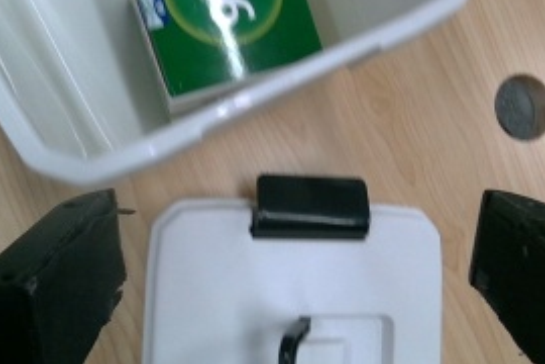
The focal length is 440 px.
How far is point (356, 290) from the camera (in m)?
0.26
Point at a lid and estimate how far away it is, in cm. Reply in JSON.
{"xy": [289, 310], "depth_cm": 25.0}
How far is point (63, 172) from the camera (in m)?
0.13
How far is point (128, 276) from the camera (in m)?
0.26
